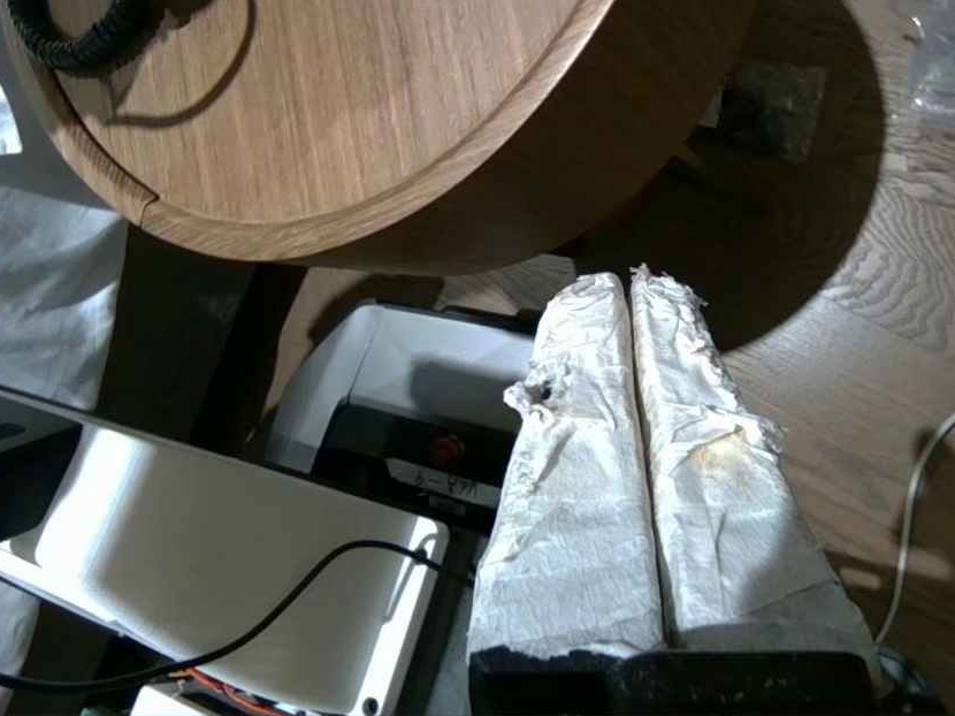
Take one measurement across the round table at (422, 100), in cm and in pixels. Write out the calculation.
True size ~ 37.7 cm
Opposite edges: (24, 100), (708, 100)
Size in the image = 708 - 24 = 684 px
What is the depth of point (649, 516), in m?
0.08
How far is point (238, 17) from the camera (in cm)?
34.9
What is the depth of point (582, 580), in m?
0.07
